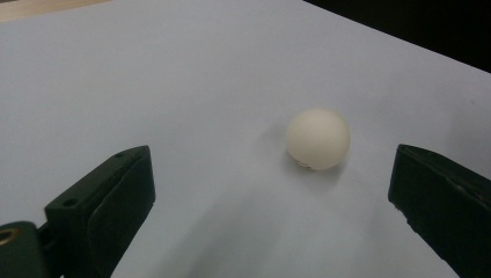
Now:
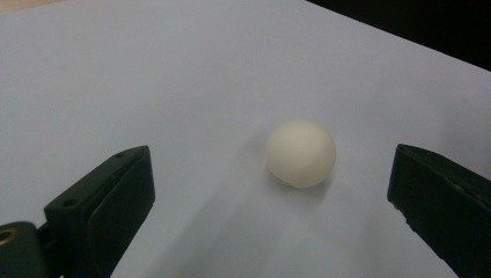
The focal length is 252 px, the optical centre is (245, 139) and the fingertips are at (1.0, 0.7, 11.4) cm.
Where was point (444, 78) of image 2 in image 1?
[450, 80]
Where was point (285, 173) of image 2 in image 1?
[304, 154]
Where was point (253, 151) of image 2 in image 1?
[269, 140]
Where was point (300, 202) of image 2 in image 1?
[316, 184]
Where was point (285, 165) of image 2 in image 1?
[304, 147]
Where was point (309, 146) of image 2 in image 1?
[327, 131]
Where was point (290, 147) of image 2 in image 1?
[309, 131]
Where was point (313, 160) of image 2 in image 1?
[330, 144]
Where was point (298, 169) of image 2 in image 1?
[316, 152]
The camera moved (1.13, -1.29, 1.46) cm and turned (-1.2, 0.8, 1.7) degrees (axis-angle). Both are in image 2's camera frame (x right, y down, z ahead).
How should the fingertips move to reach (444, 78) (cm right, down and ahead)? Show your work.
Same point in image 1: (450, 80)
Lens distortion: small
Corrected for the turn = (450, 80) rotated by (1.2, -0.8, -1.7) degrees = (443, 69)
Disparity in y = 69 - 78 = -9 px, too small to triangulate
Depth by eye: about 26.4 cm
Right of the camera: about 21.0 cm
Down from the camera: about -6.5 cm
Offset = (right, down, depth) - fingertips = (21.0, -6.5, 26.4) - (1.0, 0.7, 11.4) = (20.0, -7.2, 15.0) cm
Between the fingers? no
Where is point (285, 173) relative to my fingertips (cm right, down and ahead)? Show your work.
Same point in image 1: (304, 154)
Lens distortion: small
Corrected for the turn = (304, 154) rotated by (1.2, -0.8, -1.7) degrees = (301, 147)
Disparity in y = 147 - 173 = -26 px
Pixels from centre = 147 - 139 = 8 px
Depth = (focal length * move down - pixels from centre * move ahead) / disparity = (252 * (-1.29) - 8 * 1.46) / (-26) = (-325.08 - 11.68) / (-26) = -336.76 / (-26) = 13.0 cm
Right of the camera = (x - centre x) * depth / focal length = (285 - 245) * 13.0 / 252 = 2.1 cm
Down from the camera = (y - centre y) * depth / focal length = (173 - 139) * 13.0 / 252 = 1.8 cm
Offset = (right, down, depth) - fingertips = (2.1, 1.8, 13.0) - (1.0, 0.7, 11.4) = (1.1, 1.1, 1.6) cm
Between the fingers? maybe
